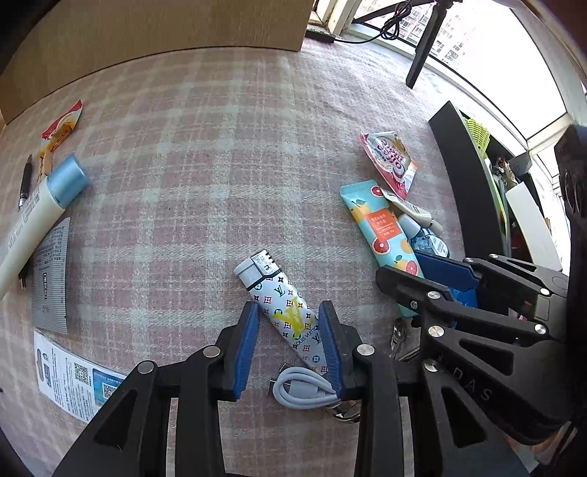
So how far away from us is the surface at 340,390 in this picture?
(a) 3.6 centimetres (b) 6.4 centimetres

b

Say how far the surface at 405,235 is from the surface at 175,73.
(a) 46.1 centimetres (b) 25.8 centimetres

b

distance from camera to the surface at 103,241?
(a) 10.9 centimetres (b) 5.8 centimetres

a

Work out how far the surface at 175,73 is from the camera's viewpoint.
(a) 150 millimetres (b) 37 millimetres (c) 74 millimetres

a

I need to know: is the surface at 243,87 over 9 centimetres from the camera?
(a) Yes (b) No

a

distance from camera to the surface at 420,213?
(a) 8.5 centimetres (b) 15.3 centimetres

b

